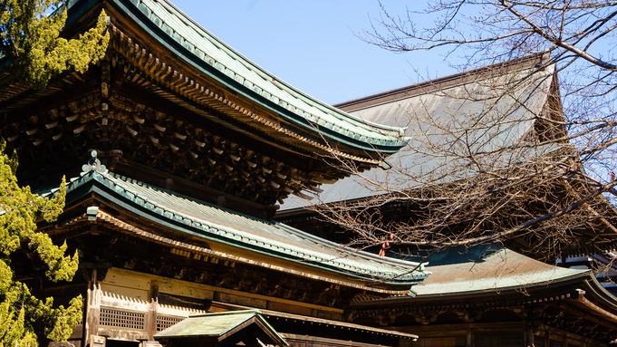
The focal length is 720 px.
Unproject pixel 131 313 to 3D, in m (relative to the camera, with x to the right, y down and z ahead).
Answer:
(-3.00, 2.38, 12.10)

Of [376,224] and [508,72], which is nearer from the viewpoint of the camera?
[508,72]

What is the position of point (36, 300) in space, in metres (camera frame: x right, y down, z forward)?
(-3.66, 1.71, 9.60)

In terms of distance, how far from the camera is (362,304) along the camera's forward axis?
21034 mm

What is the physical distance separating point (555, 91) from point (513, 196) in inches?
151

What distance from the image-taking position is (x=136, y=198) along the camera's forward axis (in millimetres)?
10658

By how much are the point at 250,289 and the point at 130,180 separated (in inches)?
139

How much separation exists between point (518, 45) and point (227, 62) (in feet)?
26.0

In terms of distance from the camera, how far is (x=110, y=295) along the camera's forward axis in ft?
38.7

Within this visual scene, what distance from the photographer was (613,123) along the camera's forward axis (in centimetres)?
882

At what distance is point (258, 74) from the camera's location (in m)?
16.6

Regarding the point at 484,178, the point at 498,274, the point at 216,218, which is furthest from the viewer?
the point at 498,274

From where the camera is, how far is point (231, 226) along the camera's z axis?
13.5m

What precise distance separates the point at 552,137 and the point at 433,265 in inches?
490

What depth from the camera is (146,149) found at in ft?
43.8

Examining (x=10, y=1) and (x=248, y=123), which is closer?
(x=10, y=1)

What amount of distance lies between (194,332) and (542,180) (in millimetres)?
5656

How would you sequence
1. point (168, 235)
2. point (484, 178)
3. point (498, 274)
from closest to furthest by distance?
1. point (484, 178)
2. point (168, 235)
3. point (498, 274)

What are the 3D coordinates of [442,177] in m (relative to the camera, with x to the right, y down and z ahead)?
(1.75, 0.05, 9.39)

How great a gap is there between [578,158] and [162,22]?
21.0ft

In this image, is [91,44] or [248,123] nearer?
[91,44]

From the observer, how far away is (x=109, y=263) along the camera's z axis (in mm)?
11645

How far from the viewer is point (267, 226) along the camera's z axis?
52.3 feet
